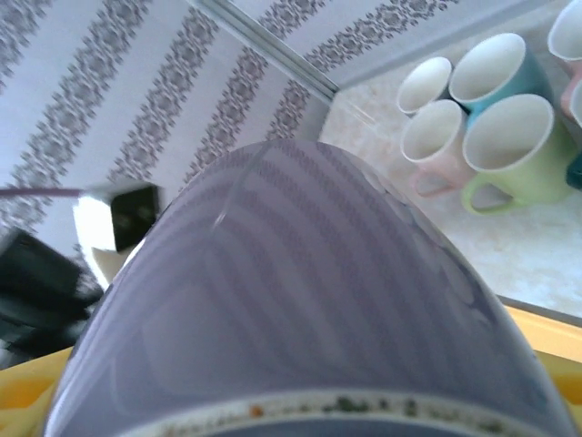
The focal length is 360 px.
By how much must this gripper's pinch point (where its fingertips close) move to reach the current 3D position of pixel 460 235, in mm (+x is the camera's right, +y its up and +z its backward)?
(214, 19, -358)

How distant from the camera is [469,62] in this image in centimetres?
41.7

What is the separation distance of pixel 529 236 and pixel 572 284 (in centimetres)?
6.5

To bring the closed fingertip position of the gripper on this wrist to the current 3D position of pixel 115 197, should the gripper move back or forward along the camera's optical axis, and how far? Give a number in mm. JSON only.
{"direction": "forward", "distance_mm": 120}

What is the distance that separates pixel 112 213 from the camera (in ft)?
0.66

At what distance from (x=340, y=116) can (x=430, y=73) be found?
13.82 inches

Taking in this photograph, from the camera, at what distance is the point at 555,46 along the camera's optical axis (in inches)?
12.70

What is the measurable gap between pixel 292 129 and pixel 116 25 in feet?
1.40

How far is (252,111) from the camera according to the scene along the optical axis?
2.740ft

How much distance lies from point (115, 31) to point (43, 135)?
240 millimetres

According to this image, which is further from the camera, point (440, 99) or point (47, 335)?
point (440, 99)

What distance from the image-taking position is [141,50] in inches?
27.76

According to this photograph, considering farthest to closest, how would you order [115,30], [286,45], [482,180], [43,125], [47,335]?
[286,45], [115,30], [43,125], [482,180], [47,335]

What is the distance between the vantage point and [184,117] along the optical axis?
2.476ft

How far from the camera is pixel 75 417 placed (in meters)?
0.06

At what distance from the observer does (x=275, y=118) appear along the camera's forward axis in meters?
0.87

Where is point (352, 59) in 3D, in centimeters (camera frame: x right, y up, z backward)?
(13.7, 36.5, -80.0)

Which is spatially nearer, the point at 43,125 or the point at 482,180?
the point at 482,180

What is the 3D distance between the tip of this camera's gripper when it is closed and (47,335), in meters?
0.26

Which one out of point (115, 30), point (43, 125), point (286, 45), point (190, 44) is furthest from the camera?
point (286, 45)

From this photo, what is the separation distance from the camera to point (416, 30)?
0.66 meters

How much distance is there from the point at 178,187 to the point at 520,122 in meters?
0.62

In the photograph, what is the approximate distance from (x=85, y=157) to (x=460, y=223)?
64.7 centimetres

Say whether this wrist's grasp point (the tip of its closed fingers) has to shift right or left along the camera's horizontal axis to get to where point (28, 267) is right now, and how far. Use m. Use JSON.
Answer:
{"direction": "left", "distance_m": 0.184}

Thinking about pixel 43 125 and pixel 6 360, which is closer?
pixel 6 360

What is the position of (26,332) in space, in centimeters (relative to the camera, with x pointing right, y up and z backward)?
(-19.9, -8.3, -26.7)

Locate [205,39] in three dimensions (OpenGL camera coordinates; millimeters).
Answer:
(-186, 395, -769)
